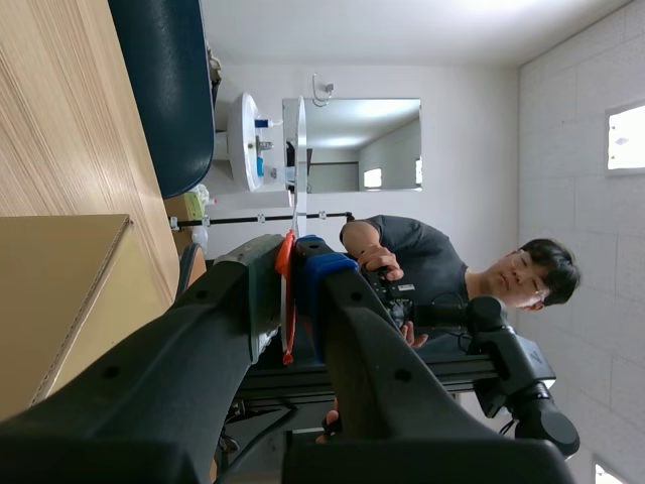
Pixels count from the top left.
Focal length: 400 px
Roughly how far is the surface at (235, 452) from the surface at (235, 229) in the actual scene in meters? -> 1.59m
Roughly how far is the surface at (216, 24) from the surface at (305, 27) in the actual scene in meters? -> 0.47m
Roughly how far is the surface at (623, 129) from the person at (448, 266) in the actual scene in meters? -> 1.49m
